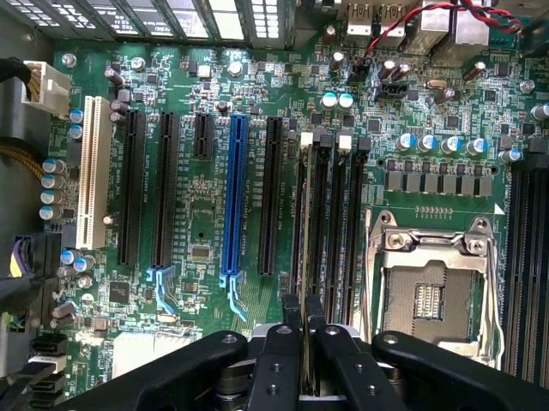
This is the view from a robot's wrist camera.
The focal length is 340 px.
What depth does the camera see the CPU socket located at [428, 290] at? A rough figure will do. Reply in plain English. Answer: 19 centimeters.
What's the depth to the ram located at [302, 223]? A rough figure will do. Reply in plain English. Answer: The depth is 19 centimeters.
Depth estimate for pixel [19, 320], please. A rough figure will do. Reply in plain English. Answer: It's about 17 centimeters away.
